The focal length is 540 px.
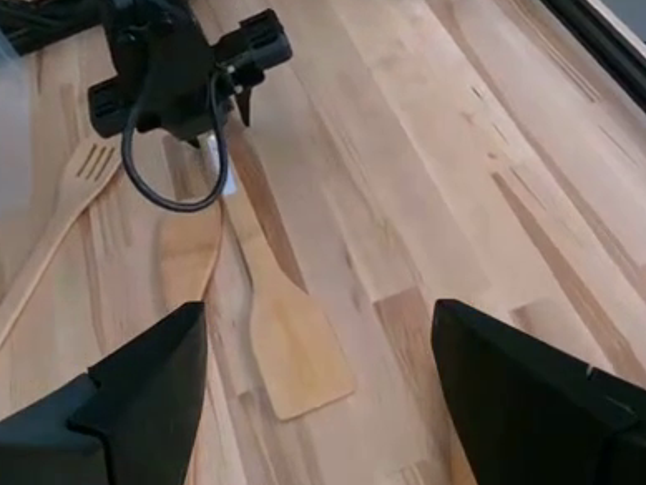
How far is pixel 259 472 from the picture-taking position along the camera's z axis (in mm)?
386

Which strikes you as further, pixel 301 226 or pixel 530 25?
pixel 530 25

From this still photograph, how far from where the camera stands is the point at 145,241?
0.491m

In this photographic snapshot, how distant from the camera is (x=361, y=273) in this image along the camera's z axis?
1.460 feet

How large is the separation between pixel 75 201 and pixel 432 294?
35.4 centimetres

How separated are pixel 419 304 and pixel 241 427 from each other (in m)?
0.164

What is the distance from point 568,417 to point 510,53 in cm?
52.2

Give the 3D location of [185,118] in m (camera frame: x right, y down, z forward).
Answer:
(-0.107, -0.096, 0.407)

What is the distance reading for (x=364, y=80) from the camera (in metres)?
0.540

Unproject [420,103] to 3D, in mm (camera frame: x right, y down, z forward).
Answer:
(92, -132, 516)

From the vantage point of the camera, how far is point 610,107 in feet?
1.579

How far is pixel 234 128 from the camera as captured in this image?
53.6 centimetres

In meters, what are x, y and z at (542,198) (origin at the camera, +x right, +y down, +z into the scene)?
(0.177, -0.036, 0.452)

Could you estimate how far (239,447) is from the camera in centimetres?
39.6

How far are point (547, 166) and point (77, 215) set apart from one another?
0.434 m

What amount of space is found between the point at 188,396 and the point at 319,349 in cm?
33.8

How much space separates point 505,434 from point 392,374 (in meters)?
0.330

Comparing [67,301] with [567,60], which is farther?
[567,60]

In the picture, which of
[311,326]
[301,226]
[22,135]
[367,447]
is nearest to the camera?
[367,447]

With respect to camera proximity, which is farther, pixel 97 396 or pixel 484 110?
pixel 484 110

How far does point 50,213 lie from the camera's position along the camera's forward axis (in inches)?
20.58

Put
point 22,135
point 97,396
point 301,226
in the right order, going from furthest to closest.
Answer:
point 22,135
point 301,226
point 97,396

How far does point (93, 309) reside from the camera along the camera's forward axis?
46.6 centimetres
